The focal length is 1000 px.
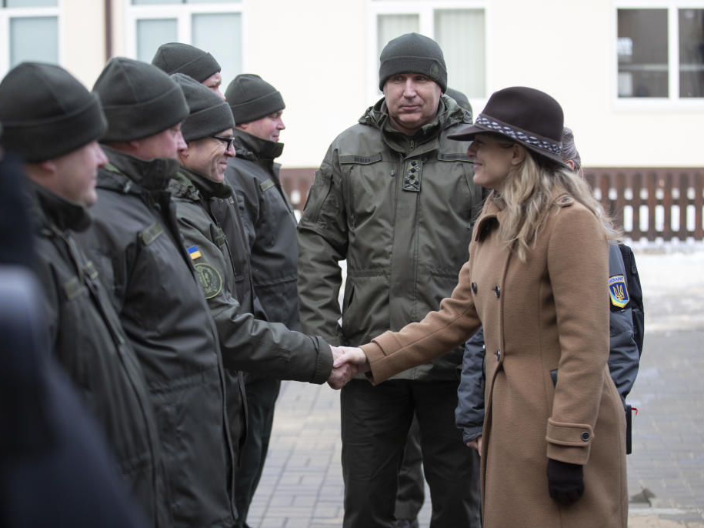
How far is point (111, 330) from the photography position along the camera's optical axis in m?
2.32

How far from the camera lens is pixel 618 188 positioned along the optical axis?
604 inches

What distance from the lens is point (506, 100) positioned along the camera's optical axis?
329 cm

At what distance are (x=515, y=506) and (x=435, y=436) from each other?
1181 millimetres

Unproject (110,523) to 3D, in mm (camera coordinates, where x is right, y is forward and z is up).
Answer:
(-267, 1105, -287)

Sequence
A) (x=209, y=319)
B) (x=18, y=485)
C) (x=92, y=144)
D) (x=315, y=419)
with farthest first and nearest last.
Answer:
(x=315, y=419)
(x=209, y=319)
(x=92, y=144)
(x=18, y=485)

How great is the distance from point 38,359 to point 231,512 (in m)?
2.07

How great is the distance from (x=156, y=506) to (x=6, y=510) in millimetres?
1503

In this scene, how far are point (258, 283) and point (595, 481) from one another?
236 centimetres

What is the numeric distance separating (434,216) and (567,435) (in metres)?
1.48

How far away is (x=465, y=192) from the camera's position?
13.9 feet

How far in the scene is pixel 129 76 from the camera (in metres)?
2.94

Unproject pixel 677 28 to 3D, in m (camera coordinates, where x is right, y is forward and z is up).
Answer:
(5.22, 15.97, 3.77)

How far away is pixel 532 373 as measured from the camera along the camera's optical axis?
3117 mm

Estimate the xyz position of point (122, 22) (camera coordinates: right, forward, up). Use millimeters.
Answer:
(-3628, 15821, 3817)

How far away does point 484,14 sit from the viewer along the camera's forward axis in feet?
51.6

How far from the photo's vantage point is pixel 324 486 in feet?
18.7

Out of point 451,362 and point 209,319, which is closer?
point 209,319

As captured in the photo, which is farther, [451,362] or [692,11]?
[692,11]

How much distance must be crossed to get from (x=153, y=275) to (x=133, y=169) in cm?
35

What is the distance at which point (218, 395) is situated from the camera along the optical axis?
9.63 feet

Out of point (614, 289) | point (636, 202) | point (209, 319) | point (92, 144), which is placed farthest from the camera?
point (636, 202)

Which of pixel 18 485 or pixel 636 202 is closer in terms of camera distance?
pixel 18 485
